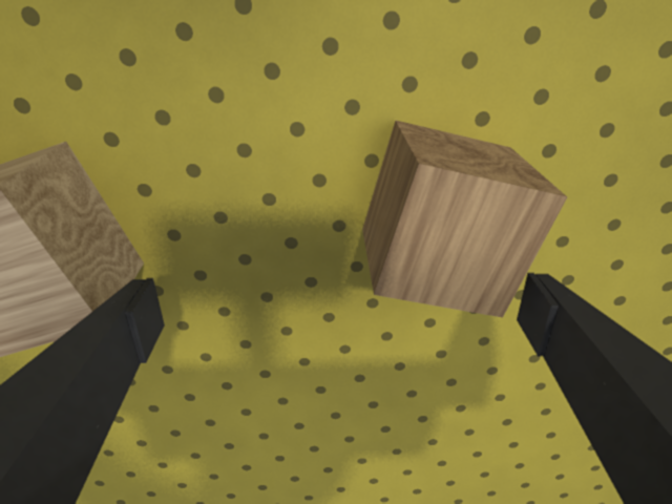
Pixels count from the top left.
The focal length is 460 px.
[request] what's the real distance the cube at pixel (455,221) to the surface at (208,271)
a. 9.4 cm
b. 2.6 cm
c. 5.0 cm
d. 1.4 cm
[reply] a
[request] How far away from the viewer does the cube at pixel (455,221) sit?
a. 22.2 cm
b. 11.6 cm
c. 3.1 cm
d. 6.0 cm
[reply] b
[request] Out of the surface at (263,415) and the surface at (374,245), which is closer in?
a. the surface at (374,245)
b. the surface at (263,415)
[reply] a
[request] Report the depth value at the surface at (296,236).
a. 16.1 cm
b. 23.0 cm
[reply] a
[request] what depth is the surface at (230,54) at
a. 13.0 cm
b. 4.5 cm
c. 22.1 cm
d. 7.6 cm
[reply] a
